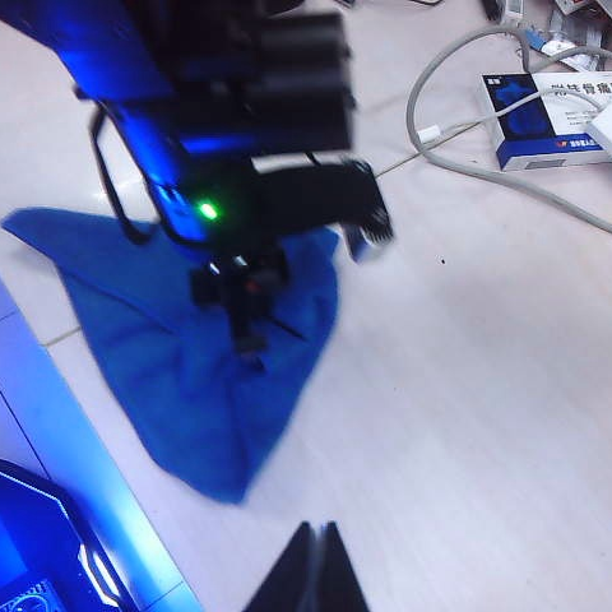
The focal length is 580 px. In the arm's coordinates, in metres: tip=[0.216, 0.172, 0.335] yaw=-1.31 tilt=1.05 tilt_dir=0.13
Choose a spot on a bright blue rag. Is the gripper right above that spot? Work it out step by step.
Bright blue rag: at (208, 411)
Where the gripper would land: (249, 585)
Gap right in the picture ~ -0.040 m
Gap up in the picture ~ 0.103 m
Picture right, in the arm's axes = (cos(yaw), sin(yaw)) = (cos(-1.31), sin(-1.31)) = (0.258, -0.966)
Picture up, in the arm's axes = (-sin(yaw), cos(yaw)) = (0.966, 0.258)
Move = gap right * picture right + gap up * picture up = -0.040 * (0.258, -0.966) + 0.103 * (0.966, 0.258) = (0.089, 0.065) m
New position = tip + move = (0.216, 0.172) + (0.089, 0.065) = (0.305, 0.237) m
Distance to move = sqrt(0.089**2 + 0.065**2) = 0.110 m
Lined up (within 0.02 m)? 0.110 >= 0.02, so no
